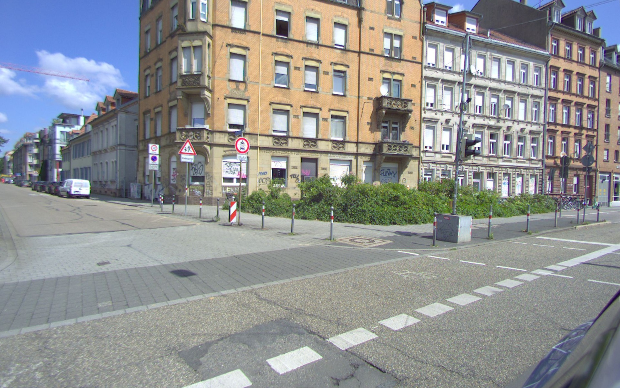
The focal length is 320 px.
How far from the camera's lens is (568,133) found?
33423mm

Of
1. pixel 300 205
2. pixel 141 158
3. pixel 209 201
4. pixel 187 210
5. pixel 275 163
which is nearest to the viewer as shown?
pixel 300 205

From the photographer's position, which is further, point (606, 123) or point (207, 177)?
point (606, 123)

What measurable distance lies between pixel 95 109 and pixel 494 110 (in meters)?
44.2

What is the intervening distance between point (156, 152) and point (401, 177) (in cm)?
1857

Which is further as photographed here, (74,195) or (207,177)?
(74,195)

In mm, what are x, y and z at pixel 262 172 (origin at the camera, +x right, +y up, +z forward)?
(-3098, 1222, 22777)

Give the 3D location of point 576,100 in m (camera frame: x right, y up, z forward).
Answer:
(28.60, 9.13, 33.87)

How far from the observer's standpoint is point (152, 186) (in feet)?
83.9

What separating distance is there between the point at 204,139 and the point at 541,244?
60.1 feet

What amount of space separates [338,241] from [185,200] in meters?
16.0

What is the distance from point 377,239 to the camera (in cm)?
923

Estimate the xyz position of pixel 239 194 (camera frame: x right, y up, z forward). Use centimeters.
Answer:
(-375, -22, 1814)

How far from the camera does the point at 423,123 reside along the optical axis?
89.4 ft

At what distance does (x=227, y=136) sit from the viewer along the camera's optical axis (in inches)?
847

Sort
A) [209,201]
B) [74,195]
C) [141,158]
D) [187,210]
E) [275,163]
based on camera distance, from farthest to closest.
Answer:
[74,195]
[141,158]
[275,163]
[209,201]
[187,210]

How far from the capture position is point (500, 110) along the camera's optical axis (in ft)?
99.1

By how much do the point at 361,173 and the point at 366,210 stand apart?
493 inches

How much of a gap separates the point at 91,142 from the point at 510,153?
46.7 m

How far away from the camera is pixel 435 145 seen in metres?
27.8

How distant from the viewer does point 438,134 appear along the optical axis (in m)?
27.8

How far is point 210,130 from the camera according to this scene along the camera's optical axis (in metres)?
21.5

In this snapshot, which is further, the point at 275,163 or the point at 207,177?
the point at 275,163
